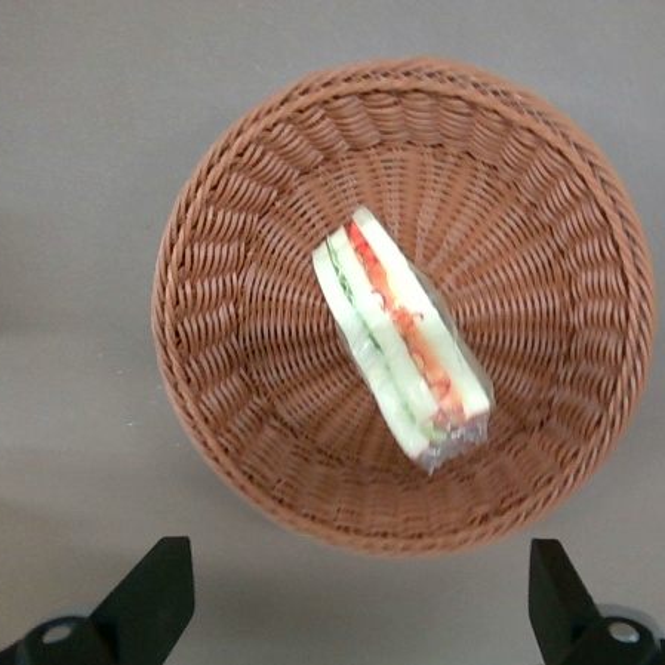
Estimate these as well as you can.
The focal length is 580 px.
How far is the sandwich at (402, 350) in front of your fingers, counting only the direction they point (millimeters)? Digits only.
131
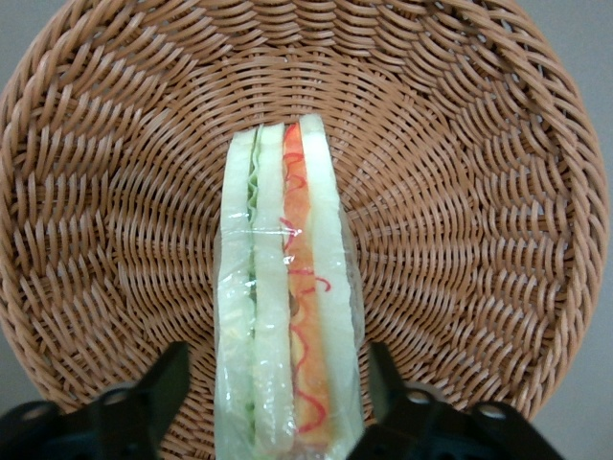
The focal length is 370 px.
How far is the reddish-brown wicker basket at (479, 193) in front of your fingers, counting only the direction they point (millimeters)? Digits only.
56
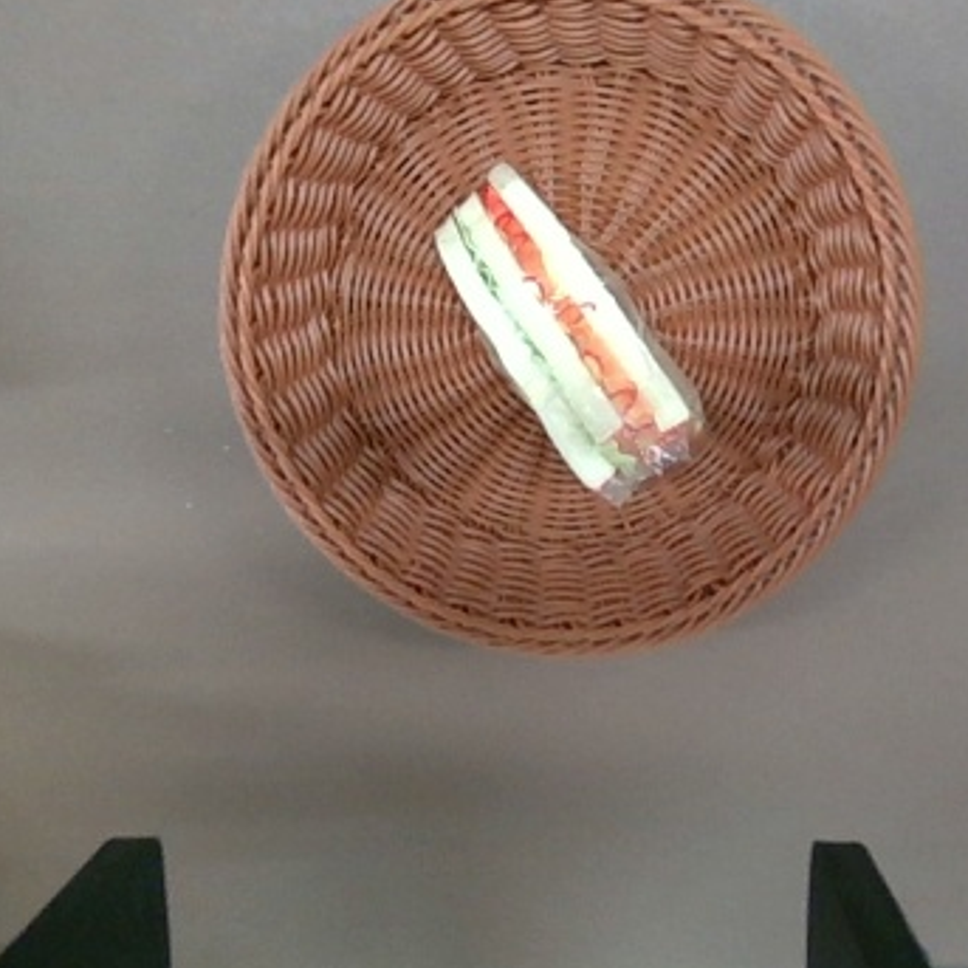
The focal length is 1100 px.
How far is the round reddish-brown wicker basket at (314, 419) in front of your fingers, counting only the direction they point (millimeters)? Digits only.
341
